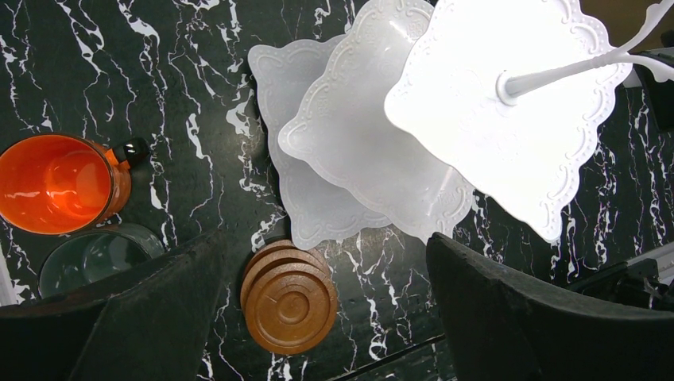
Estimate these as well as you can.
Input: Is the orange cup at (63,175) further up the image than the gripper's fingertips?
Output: yes
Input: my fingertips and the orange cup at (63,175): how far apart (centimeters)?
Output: 33.9 centimeters
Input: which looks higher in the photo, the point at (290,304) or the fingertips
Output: the fingertips
